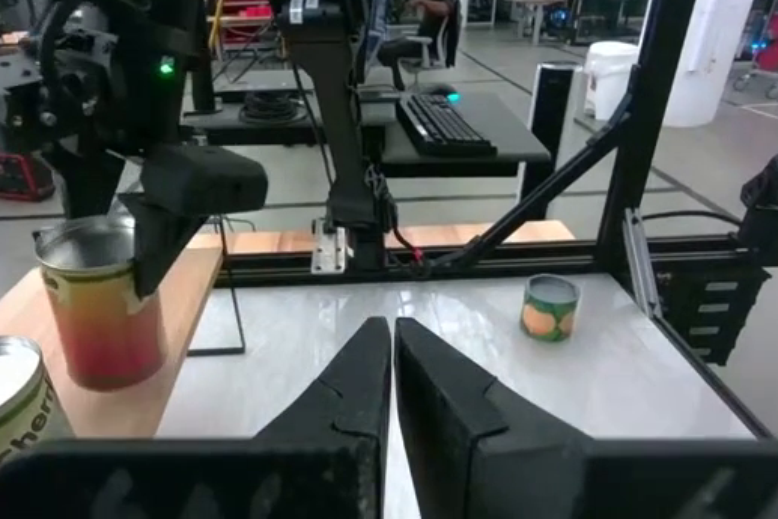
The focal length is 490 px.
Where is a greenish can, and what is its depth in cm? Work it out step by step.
Location: (551, 294)
Edges: (544, 341), (555, 275)
Size in pixels = √((555 - 544)² + (341 - 275)²) = 67 px
Physical size ≈ 8.3 cm
Distance from the camera = focal length · physical size / size in pixels = 490 · 8.3 / 67 = 60.7 cm
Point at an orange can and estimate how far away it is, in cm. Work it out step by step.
Location: (107, 321)
Edges: (81, 219), (127, 386)
Size in pixels = √((127 - 81)² + (386 - 219)²) = 173 px
Physical size ≈ 11.9 cm
Distance from the camera = focal length · physical size / size in pixels = 490 · 11.9 / 173 = 33.7 cm
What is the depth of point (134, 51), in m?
0.253
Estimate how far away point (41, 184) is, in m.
3.208
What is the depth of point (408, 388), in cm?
8.8
